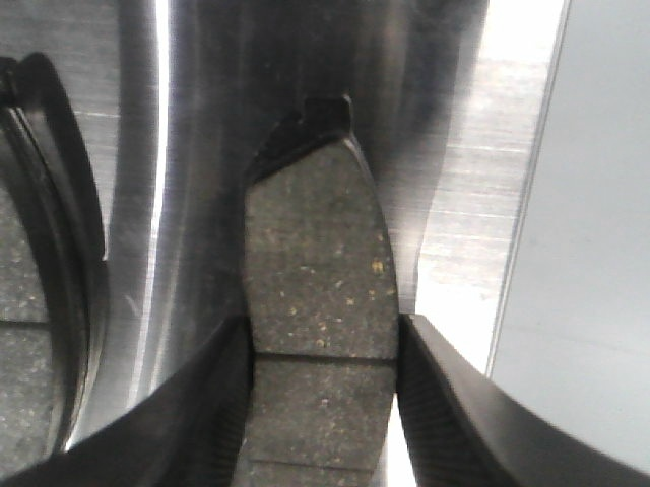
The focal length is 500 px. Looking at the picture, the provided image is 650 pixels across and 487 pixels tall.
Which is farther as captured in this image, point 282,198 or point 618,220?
point 618,220

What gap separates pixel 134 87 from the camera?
12.2cm

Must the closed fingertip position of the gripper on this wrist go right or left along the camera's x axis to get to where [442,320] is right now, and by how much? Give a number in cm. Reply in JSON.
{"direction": "right", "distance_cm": 3.2}

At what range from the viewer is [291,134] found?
0.343 ft

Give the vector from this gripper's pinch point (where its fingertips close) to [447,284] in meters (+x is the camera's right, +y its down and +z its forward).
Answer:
(0.033, -0.014, 0.012)

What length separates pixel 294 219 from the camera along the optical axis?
100 mm

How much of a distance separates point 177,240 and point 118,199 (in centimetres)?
1.8

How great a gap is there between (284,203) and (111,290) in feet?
0.216

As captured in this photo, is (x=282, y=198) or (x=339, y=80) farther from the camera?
(x=339, y=80)

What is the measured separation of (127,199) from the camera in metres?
0.129

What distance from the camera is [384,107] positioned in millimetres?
119

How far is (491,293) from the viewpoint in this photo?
13.4 cm

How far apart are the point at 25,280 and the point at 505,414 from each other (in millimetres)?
106

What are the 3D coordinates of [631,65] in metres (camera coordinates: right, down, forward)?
(0.073, -0.038, 0.120)

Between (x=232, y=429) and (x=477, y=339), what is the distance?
0.073 metres

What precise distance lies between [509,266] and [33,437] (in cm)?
13.2

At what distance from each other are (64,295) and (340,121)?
79 millimetres

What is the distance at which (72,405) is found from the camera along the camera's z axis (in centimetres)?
13.7

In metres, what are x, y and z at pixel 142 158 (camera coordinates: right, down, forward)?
(-0.045, -0.017, 0.127)

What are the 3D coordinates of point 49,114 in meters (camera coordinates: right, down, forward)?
(-0.065, -0.026, 0.120)

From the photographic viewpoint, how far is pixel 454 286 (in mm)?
133

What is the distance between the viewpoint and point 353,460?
119 mm

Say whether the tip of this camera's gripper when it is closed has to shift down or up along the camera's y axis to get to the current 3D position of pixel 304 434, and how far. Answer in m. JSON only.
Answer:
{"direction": "down", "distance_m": 0.019}

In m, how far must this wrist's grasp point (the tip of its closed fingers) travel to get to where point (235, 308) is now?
0.030
